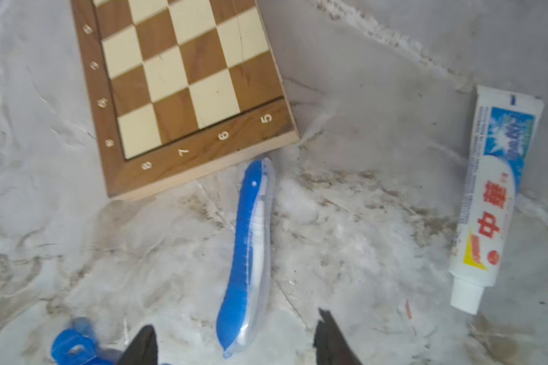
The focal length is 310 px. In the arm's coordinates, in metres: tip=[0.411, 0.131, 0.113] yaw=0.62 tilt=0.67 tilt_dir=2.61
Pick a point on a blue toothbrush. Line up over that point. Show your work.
Blue toothbrush: pixel (246, 254)
Where the gripper would land: (289, 278)
Offset right in the image ≈ -0.022 m
Offset up in the image ≈ 0.014 m
Image right, in the arm's axes = (cos(yaw), sin(yaw)) = (cos(0.62), sin(0.62)) = (0.814, 0.581)
Image up, in the arm's axes = (-sin(yaw), cos(yaw)) = (-0.581, 0.814)
Move = offset right × image right + offset up × image up = -0.022 × (0.814, 0.581) + 0.014 × (-0.581, 0.814) = (-0.026, -0.001) m
New position = tip + move = (0.411, 0.131) + (-0.026, -0.001) = (0.385, 0.130) m
Length of the move = √((-0.026)² + (-0.001)²) = 0.026 m
Lined up before moving (within 0.02 m)? 0.026 ≥ 0.02, so no
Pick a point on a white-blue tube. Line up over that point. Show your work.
White-blue tube: pixel (493, 196)
Where the gripper would land: (289, 278)
Offset right in the image ≈ 0.099 m
Offset up in the image ≈ 0.045 m
Image right, in the arm's axes = (cos(yaw), sin(yaw)) = (cos(0.62), sin(0.62)) = (0.814, 0.581)
Image up, in the arm's axes = (-sin(yaw), cos(yaw)) = (-0.581, 0.814)
Move = offset right × image right + offset up × image up = 0.099 × (0.814, 0.581) + 0.045 × (-0.581, 0.814) = (0.054, 0.094) m
New position = tip + move = (0.411, 0.131) + (0.054, 0.094) = (0.465, 0.225) m
Length of the move = √(0.054² + 0.094²) = 0.108 m
Lined up before moving (within 0.02 m)? 0.108 ≥ 0.02, so no
